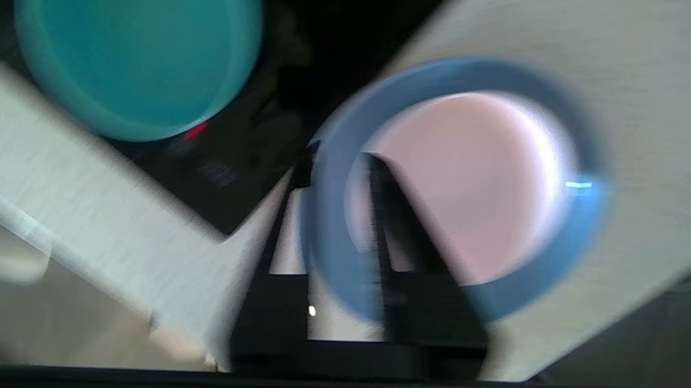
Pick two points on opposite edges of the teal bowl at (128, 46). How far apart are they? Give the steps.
True size ≈ 16.1 cm
Endpoints: (20, 46), (259, 46)
Size in pixels = 259 - 20 = 239 px
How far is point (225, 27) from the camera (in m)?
0.247
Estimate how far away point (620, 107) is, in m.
0.265
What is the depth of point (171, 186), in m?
0.293
